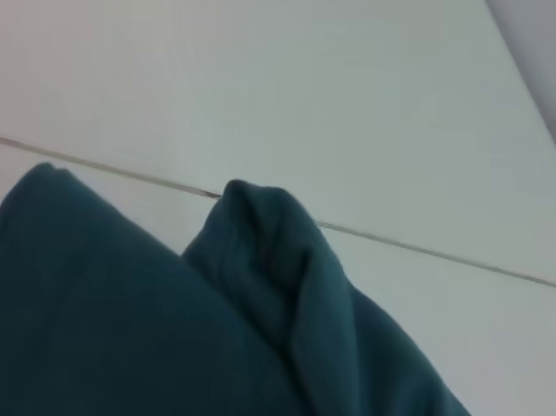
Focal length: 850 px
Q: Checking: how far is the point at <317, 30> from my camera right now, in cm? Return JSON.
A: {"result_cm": 56.3}
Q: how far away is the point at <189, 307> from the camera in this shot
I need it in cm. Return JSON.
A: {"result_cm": 32.0}
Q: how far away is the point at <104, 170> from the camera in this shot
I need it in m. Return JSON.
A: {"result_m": 0.353}
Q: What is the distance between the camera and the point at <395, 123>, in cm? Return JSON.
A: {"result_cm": 57.1}
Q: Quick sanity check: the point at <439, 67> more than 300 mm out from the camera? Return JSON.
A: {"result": true}
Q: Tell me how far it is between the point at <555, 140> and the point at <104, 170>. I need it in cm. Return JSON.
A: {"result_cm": 55.8}
